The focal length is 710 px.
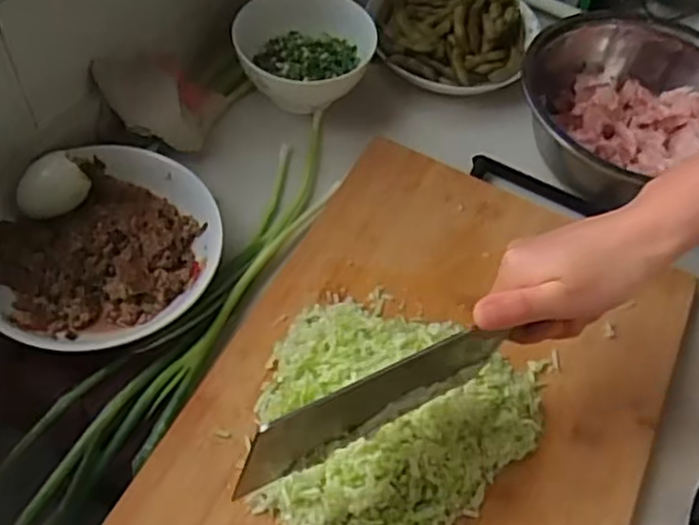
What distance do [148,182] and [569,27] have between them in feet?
1.339

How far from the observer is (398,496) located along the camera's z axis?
1.475 ft

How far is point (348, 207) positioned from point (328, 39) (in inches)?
7.68

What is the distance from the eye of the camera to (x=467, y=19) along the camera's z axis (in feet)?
2.372

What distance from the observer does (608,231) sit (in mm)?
405

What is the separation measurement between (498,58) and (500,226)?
20.4 centimetres

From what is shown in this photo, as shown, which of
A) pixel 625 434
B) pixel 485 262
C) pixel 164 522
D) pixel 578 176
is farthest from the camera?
pixel 578 176

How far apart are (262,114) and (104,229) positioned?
0.212 meters

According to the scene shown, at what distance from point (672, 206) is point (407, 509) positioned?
0.240m

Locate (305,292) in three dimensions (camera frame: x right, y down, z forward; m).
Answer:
(-0.034, 0.023, 0.549)

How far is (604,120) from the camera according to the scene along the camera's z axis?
682 mm

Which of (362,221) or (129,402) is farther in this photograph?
(362,221)

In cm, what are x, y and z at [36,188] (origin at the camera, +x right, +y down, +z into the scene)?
(-23.8, -5.6, 53.4)

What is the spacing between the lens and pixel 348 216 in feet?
1.976

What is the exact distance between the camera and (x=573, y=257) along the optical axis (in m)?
0.399

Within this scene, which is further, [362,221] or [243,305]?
[362,221]

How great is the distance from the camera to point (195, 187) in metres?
0.574

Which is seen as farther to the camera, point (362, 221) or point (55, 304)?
point (362, 221)

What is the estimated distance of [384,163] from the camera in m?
0.640

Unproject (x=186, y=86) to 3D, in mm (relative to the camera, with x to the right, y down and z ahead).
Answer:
(-149, -161, 644)

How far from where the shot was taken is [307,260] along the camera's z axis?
22.34 inches

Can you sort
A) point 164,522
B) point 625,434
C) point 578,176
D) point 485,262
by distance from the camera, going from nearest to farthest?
point 164,522
point 625,434
point 485,262
point 578,176

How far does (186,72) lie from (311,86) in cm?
12.0
